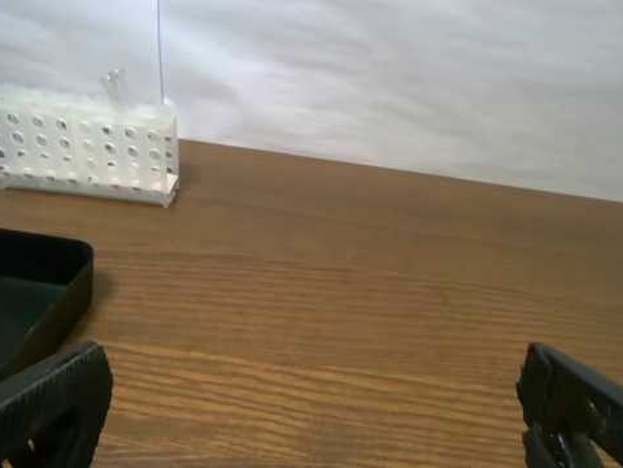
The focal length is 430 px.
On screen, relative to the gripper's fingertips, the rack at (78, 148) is higher.
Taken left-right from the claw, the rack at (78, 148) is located 26 cm left.
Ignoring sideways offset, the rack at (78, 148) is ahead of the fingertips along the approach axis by 32 cm.
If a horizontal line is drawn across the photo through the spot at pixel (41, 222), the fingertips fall below it.
